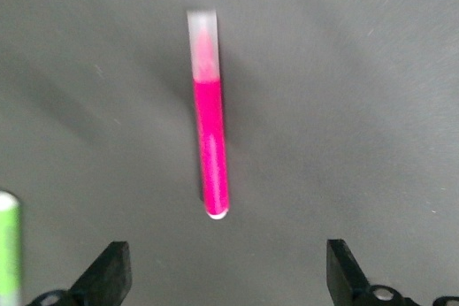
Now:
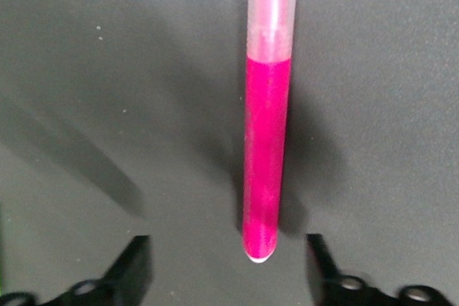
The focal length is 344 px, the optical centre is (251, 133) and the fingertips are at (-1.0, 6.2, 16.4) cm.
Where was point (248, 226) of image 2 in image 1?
[207, 191]
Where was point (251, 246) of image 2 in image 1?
[210, 206]
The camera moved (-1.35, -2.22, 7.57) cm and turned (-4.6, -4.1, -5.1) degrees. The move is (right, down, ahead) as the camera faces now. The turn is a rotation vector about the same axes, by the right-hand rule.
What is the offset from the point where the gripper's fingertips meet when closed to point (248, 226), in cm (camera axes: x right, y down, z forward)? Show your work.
In image 1: (207, 191)
Lens distortion: small
Corrected for the turn = (207, 191) rotated by (4.6, 4.1, 5.1) degrees = (228, 160)
Shift in y = 160 - 226 = -66 px
Pixels from centre = 160 - 133 = 27 px
Depth = (focal length × move down - pixels from centre × move ahead) / shift = (344 × (-2.22) - 27 × 7.57) / (-66) = (-763.68 - 204.39) / (-66) = -968.07 / (-66) = 14.7 cm
Right of the camera = (x - centre x) × depth / focal length = (248 - 251) × 14.7 / 344 = -0.1 cm
Down from the camera = (y - centre y) × depth / focal length = (226 - 133) × 14.7 / 344 = 4.0 cm
Offset = (right, down, depth) - fingertips = (-0.1, 4.0, 14.7) - (-1.0, 6.2, 16.4) = (0.9, -2.2, -1.7) cm
Between the fingers? no
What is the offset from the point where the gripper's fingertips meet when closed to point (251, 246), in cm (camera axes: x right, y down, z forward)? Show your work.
In image 1: (210, 206)
Lens distortion: small
Corrected for the turn = (210, 206) rotated by (4.6, 4.1, 5.1) degrees = (230, 174)
Shift in y = 174 - 246 = -72 px
Pixels from centre = 174 - 133 = 41 px
Depth = (focal length × move down - pixels from centre × move ahead) / shift = (344 × (-2.22) - 41 × 7.57) / (-72) = (-763.68 - 310.37) / (-72) = -1074.05 / (-72) = 14.9 cm
Right of the camera = (x - centre x) × depth / focal length = (251 - 251) × 14.9 / 344 = 0.0 cm
Down from the camera = (y - centre y) × depth / focal length = (246 - 133) × 14.9 / 344 = 4.9 cm
Offset = (right, down, depth) - fingertips = (0.0, 4.9, 14.9) - (-1.0, 6.2, 16.4) = (1.0, -1.3, -1.5) cm
Between the fingers? maybe
